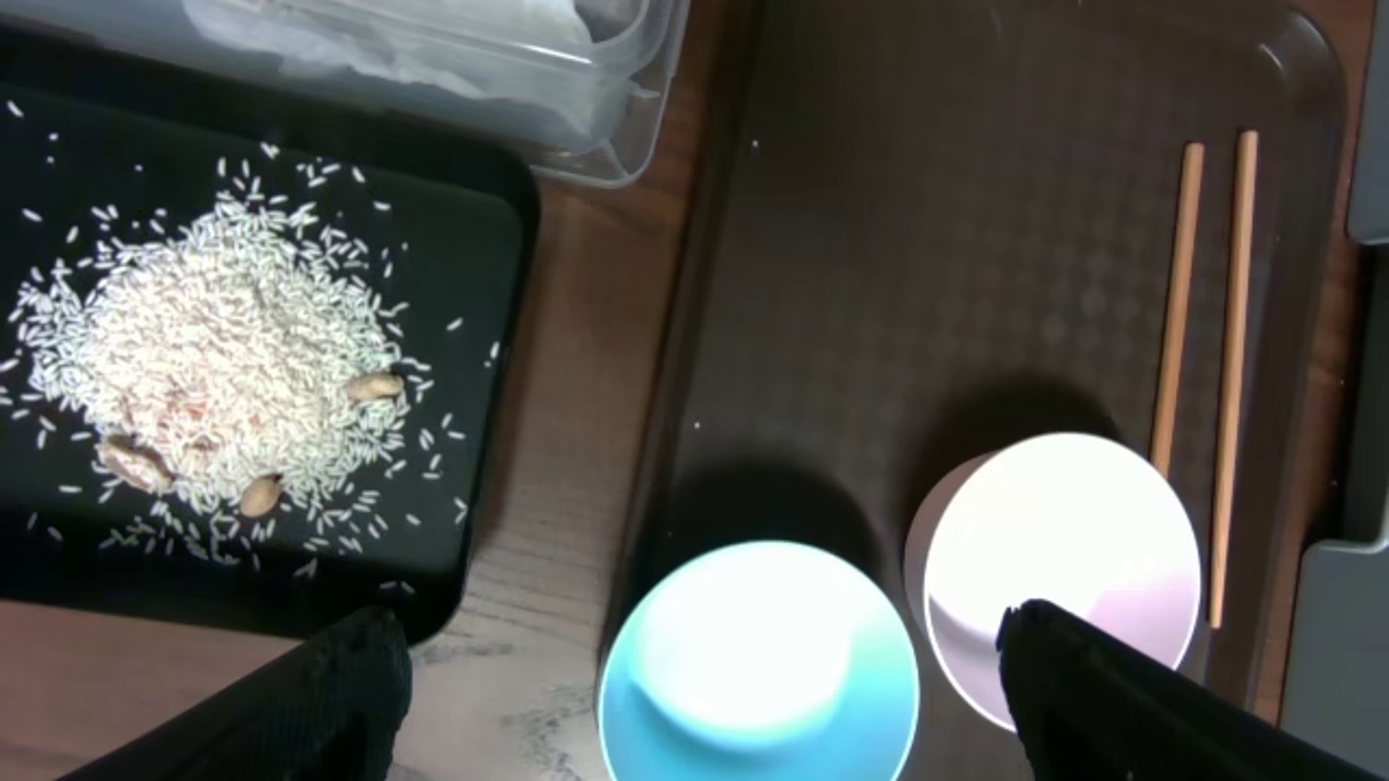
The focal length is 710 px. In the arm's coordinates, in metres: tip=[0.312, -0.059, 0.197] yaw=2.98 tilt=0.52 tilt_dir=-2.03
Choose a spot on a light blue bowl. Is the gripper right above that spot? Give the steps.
Light blue bowl: pixel (840, 740)
Where the gripper would land: (615, 491)
Gap right in the image ≈ 0.090 m
Gap up in the image ≈ -0.099 m
Image right, in the arm's axes = (cos(yaw), sin(yaw)) = (cos(2.98), sin(2.98)) = (-0.987, 0.161)
Image up, in the arm's axes = (-sin(yaw), cos(yaw)) = (-0.161, -0.987)
Move = gap right * image right + gap up * image up = 0.090 * (-0.987, 0.161) + (-0.099) * (-0.161, -0.987) = (-0.073, 0.112) m
New position = tip + move = (0.312, -0.059) + (-0.073, 0.112) = (0.239, 0.053) m
Length of the move = sqrt((-0.073)^2 + 0.112^2) = 0.134 m
Lined up (within 0.02 m)? 0.134 >= 0.02, so no
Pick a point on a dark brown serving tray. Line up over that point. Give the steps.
Dark brown serving tray: pixel (923, 291)
Where the gripper would land: (615, 491)
Gap right in the image ≈ 0.137 m
Gap up in the image ≈ 0.089 m
Image right, in the arm's axes = (cos(yaw), sin(yaw)) = (cos(2.98), sin(2.98)) = (-0.987, 0.161)
Image up, in the arm's axes = (-sin(yaw), cos(yaw)) = (-0.161, -0.987)
Move = gap right * image right + gap up * image up = 0.137 * (-0.987, 0.161) + 0.089 * (-0.161, -0.987) = (-0.150, -0.066) m
New position = tip + move = (0.312, -0.059) + (-0.150, -0.066) = (0.162, -0.125) m
Length of the move = sqrt((-0.150)^2 + (-0.066)^2) = 0.164 m
Lined up before the move (within 0.02 m)? 0.164 >= 0.02, so no
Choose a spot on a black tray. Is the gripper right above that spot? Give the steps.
Black tray: pixel (146, 120)
Where the gripper would land: (615, 491)
Gap right in the image ≈ -0.184 m
Gap up in the image ≈ 0.145 m
Image right, in the arm's axes = (cos(yaw), sin(yaw)) = (cos(2.98), sin(2.98)) = (-0.987, 0.161)
Image up, in the arm's axes = (-sin(yaw), cos(yaw)) = (-0.161, -0.987)
Move = gap right * image right + gap up * image up = -0.184 * (-0.987, 0.161) + 0.145 * (-0.161, -0.987) = (0.158, -0.173) m
New position = tip + move = (0.312, -0.059) + (0.158, -0.173) = (0.470, -0.232) m
Length of the move = sqrt(0.158^2 + (-0.173)^2) = 0.234 m
Lined up (within 0.02 m)? 0.234 >= 0.02, so no
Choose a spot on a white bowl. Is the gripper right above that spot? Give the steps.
White bowl: pixel (1058, 521)
Where the gripper would land: (615, 491)
Gap right in the image ≈ 0.196 m
Gap up in the image ≈ -0.014 m
Image right, in the arm's axes = (cos(yaw), sin(yaw)) = (cos(2.98), sin(2.98)) = (-0.987, 0.161)
Image up, in the arm's axes = (-sin(yaw), cos(yaw)) = (-0.161, -0.987)
Move = gap right * image right + gap up * image up = 0.196 * (-0.987, 0.161) + (-0.014) * (-0.161, -0.987) = (-0.191, 0.045) m
New position = tip + move = (0.312, -0.059) + (-0.191, 0.045) = (0.121, -0.014) m
Length of the move = sqrt((-0.191)^2 + 0.045^2) = 0.196 m
Lined up (within 0.02 m)? 0.196 >= 0.02, so no
